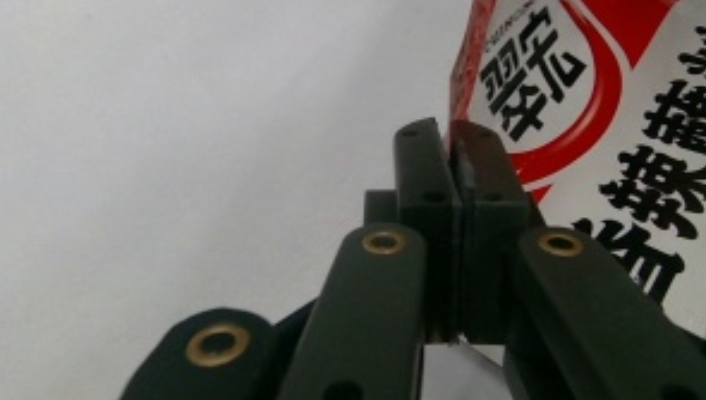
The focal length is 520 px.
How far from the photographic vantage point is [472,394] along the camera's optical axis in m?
0.122

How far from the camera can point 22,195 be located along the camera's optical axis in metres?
0.166

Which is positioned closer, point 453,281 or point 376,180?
point 453,281

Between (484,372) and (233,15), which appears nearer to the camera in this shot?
(484,372)

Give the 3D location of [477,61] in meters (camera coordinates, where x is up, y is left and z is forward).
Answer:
(0.043, -0.039, 0.157)

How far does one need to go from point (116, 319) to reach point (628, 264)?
0.131m

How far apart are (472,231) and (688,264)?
0.072 metres

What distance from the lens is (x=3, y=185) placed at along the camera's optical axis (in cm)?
16.8

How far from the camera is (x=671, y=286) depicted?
117mm

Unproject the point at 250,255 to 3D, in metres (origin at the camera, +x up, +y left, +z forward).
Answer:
(-0.015, 0.028, 0.147)

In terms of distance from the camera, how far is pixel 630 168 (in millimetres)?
137

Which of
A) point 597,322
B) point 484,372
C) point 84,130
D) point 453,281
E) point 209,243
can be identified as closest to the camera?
point 597,322

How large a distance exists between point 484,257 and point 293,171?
3.41 inches

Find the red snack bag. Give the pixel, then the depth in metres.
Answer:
[668,130], 0.141 metres

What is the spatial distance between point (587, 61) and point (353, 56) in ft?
0.258

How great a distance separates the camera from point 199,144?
0.549 feet

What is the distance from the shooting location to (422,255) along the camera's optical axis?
0.076 metres

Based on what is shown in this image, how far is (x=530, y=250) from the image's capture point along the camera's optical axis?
0.075 metres
